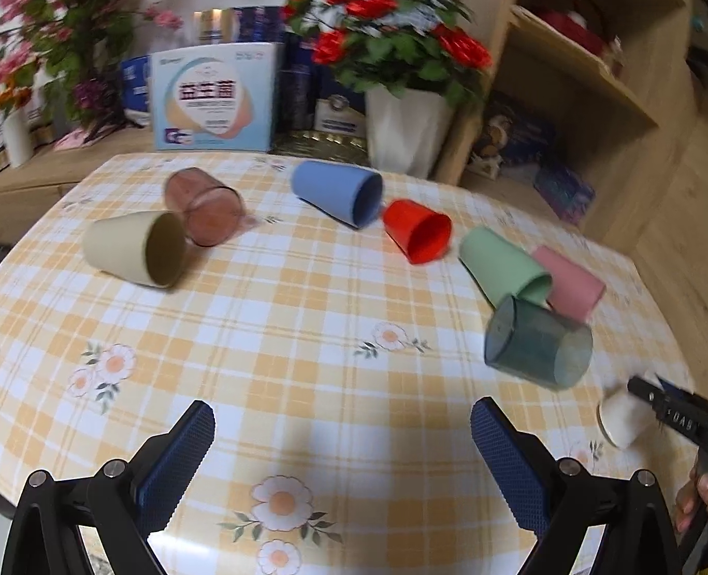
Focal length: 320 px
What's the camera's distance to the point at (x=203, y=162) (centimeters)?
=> 47.0 cm
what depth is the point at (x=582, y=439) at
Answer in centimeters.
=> 22.5 cm
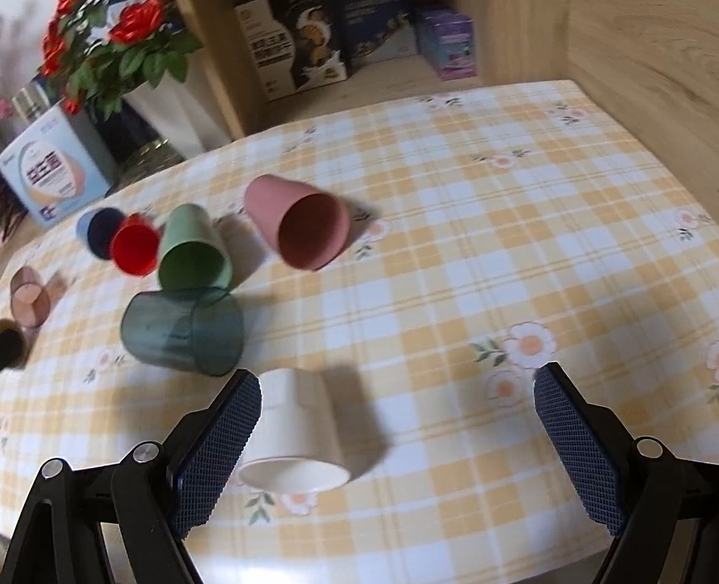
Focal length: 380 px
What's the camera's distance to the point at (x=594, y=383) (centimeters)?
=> 21.5 cm
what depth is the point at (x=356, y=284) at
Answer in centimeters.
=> 31.5 cm
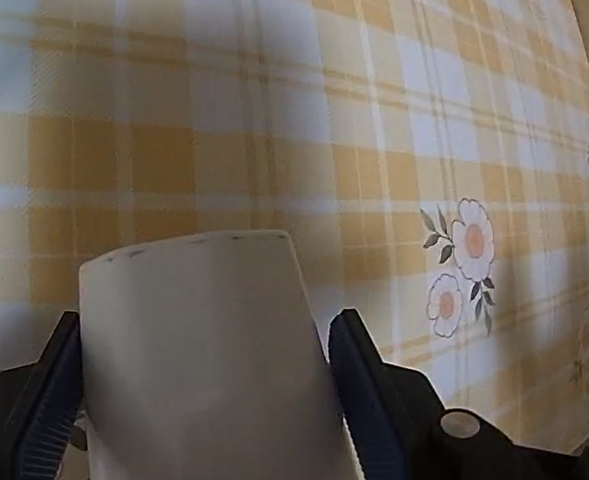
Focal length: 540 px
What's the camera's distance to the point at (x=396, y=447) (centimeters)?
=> 7.8 cm
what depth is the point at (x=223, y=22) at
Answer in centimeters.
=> 16.3 cm
